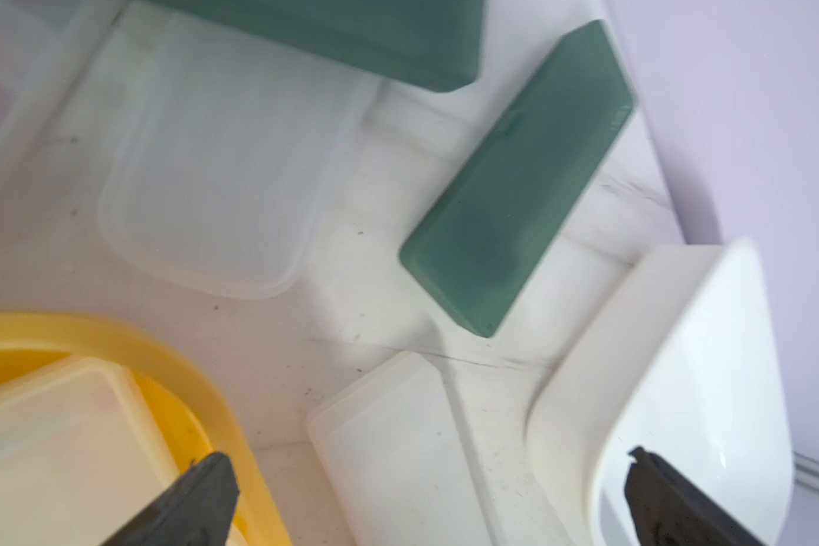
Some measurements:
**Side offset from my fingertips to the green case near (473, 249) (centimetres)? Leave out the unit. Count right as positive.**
1.9

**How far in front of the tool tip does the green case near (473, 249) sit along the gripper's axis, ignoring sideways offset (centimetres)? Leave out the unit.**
13.2

